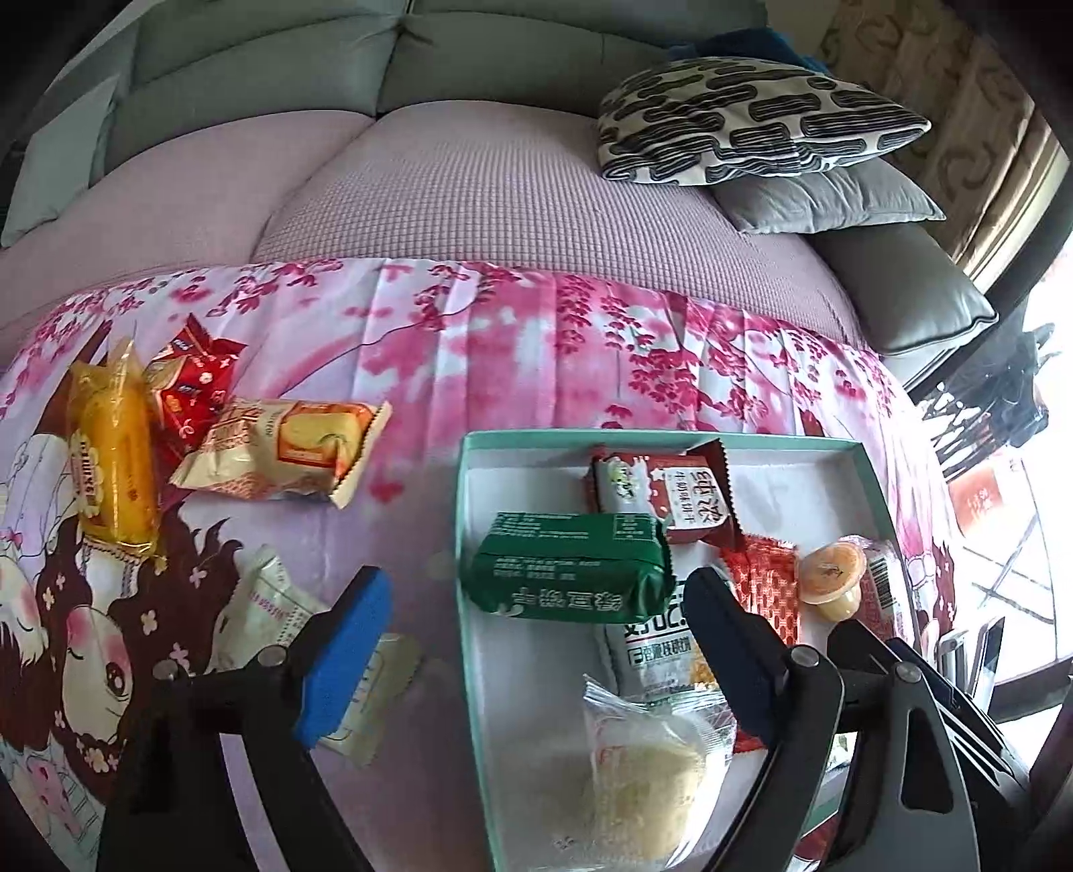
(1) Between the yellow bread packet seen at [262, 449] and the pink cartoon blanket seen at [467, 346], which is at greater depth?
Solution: The pink cartoon blanket.
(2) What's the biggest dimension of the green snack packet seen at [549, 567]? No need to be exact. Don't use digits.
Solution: Seven centimetres.
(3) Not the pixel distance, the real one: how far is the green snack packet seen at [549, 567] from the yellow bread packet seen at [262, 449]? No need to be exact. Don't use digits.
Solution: Thirteen centimetres.
